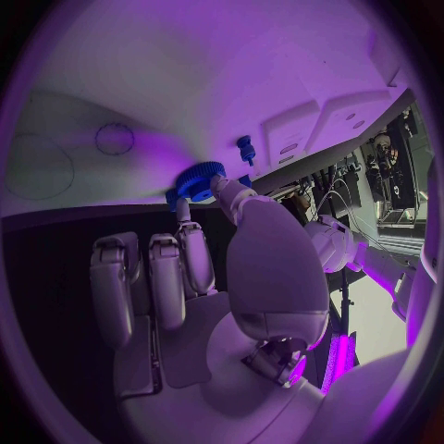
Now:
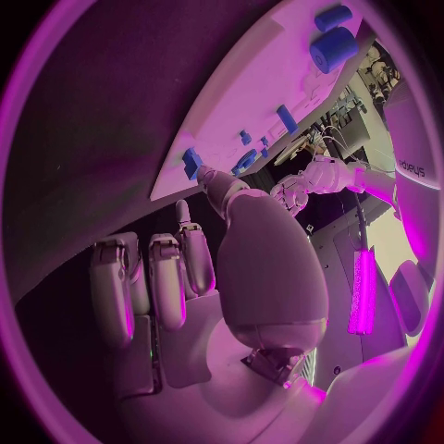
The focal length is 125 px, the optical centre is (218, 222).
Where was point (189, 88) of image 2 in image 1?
out of view
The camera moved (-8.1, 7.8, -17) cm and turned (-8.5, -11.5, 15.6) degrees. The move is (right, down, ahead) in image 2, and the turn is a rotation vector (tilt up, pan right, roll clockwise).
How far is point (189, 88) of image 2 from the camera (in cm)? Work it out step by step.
In image 1: out of view, so can't triangulate
Depth ~ 7.6 cm
